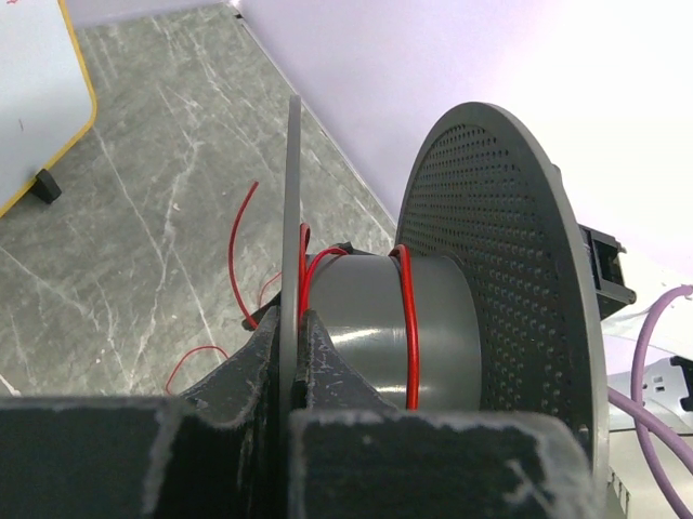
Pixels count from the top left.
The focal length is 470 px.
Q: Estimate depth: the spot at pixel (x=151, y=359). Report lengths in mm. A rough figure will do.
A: 477 mm
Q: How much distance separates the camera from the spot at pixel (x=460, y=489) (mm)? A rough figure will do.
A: 31 mm
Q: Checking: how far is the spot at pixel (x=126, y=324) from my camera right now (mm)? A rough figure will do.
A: 474 mm
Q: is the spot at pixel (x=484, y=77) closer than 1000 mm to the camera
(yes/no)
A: yes
